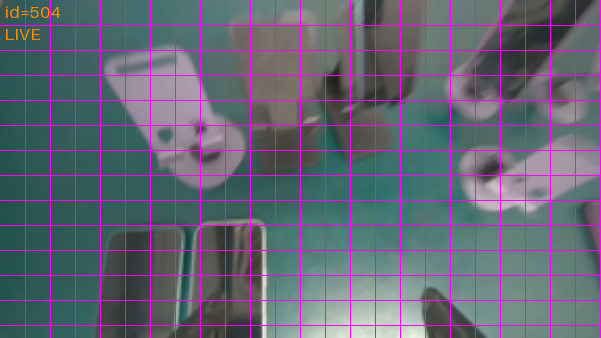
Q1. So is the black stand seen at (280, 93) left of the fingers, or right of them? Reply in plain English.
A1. Should be left.

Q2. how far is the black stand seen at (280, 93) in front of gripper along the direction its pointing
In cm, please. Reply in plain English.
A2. Still 16.3 cm.

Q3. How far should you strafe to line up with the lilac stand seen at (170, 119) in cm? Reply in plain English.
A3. 13.1 cm to the left, approximately.

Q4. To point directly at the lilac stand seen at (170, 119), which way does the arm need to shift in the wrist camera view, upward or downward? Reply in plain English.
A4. Go up.

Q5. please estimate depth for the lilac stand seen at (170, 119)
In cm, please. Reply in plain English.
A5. The camera is 19.9 cm from the lilac stand seen at (170, 119).

